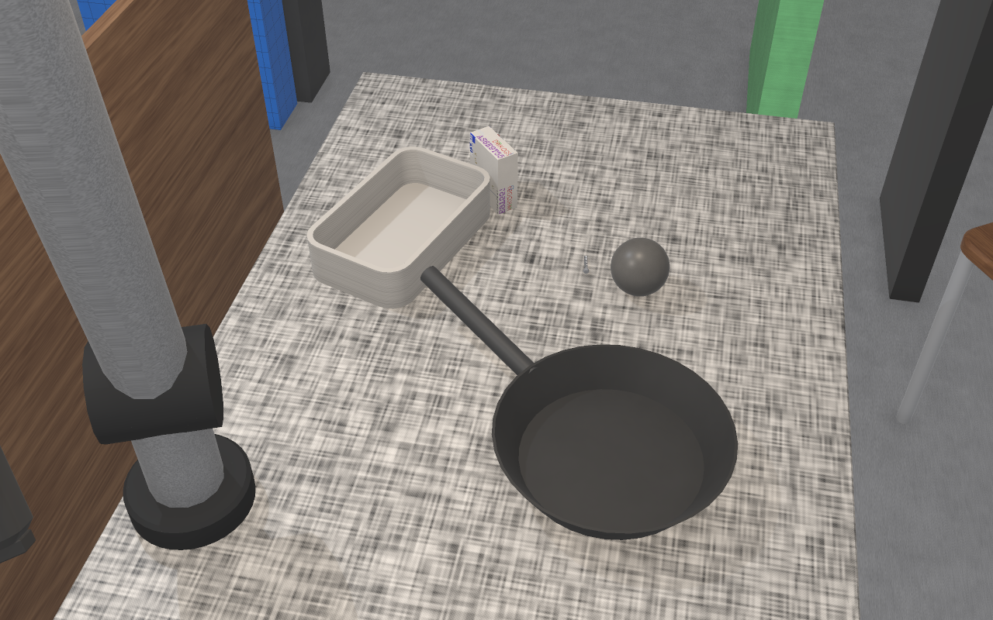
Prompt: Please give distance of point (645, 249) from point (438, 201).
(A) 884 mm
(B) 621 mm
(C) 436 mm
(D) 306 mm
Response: (D) 306 mm

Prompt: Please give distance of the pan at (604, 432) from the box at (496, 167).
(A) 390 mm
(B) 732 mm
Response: (A) 390 mm

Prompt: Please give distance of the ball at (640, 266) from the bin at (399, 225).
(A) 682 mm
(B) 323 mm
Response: (B) 323 mm

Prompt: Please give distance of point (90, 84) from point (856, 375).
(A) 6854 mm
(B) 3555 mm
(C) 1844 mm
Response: (C) 1844 mm

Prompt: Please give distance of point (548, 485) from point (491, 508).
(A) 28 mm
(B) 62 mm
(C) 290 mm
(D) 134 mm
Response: (B) 62 mm

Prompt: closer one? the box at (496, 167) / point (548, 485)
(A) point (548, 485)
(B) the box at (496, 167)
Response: (A) point (548, 485)

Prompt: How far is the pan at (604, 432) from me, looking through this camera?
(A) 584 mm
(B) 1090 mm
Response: (B) 1090 mm

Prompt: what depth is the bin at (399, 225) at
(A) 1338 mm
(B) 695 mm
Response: (A) 1338 mm

